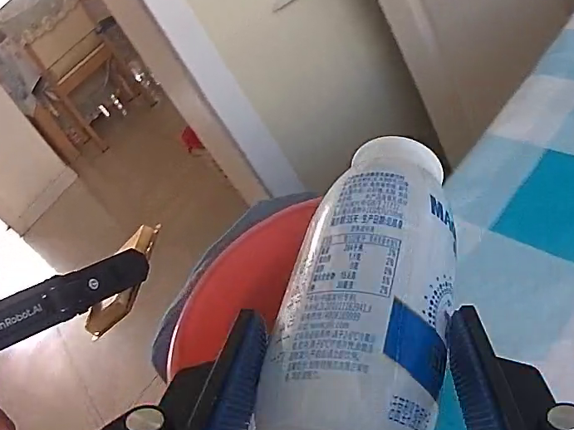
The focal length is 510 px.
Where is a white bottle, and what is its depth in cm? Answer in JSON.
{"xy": [357, 354], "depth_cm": 9.8}
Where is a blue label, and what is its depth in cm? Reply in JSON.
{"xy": [412, 342], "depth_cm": 10.4}
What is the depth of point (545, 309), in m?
0.18
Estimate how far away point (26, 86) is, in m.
2.12
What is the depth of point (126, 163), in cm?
211.5
